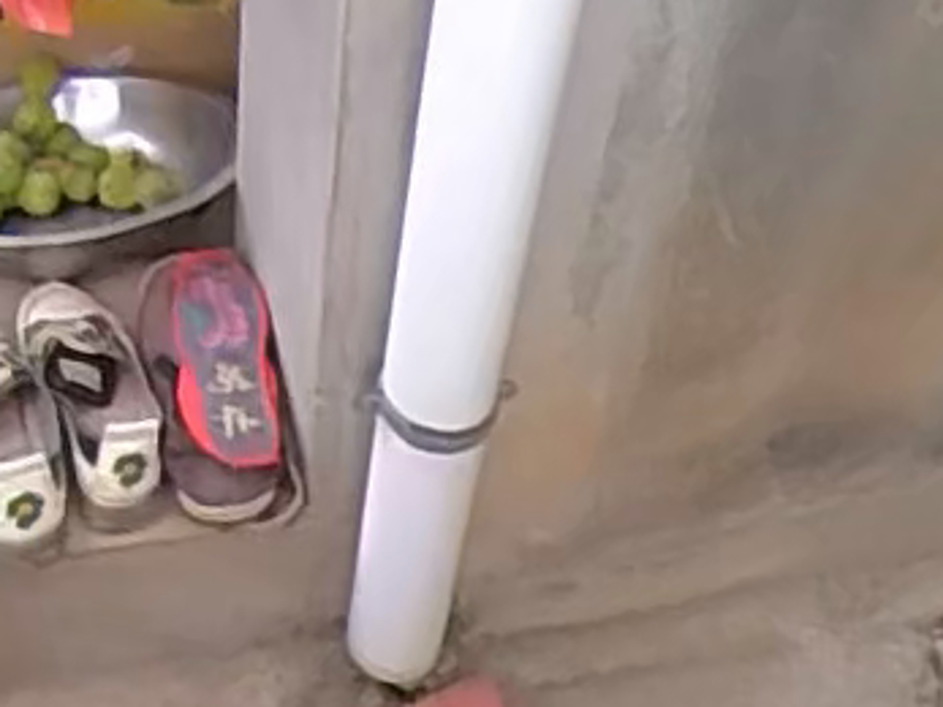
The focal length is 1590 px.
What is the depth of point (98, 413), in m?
1.178
